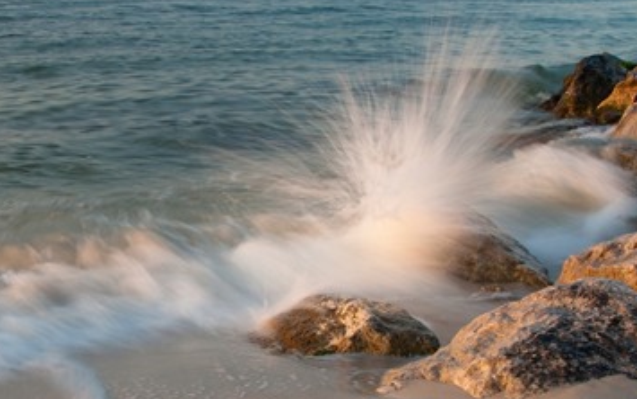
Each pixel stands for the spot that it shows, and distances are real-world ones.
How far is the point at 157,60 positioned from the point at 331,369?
1642 centimetres

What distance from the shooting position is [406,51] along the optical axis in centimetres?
2478

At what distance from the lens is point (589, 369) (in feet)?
12.5

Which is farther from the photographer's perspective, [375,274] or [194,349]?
[375,274]

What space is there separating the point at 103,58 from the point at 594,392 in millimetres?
17748

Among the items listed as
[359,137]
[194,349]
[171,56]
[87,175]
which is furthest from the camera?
[171,56]

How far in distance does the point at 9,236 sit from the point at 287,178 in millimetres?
3609

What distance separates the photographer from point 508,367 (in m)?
3.85

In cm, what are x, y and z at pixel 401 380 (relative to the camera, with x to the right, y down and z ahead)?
(39, 85, 418)

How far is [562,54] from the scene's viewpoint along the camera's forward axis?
76.8 ft

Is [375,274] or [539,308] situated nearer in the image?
[539,308]

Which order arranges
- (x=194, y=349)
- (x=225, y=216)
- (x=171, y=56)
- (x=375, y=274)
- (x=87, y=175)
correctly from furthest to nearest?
1. (x=171, y=56)
2. (x=87, y=175)
3. (x=225, y=216)
4. (x=375, y=274)
5. (x=194, y=349)

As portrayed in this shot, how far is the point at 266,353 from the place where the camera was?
4.89m

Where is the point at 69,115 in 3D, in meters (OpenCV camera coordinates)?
(-3.75, -1.25, 13.25)

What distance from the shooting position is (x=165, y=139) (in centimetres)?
1202

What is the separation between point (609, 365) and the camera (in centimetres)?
382

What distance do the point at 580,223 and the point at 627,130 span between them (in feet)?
7.06

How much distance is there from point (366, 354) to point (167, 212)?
4.16 m

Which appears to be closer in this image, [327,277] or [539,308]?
[539,308]

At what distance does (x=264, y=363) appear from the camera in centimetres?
470

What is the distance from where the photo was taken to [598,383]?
12.3 ft

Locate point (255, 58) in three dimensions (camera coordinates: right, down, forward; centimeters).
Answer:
(-151, -338, 2128)

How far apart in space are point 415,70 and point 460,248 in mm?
14469
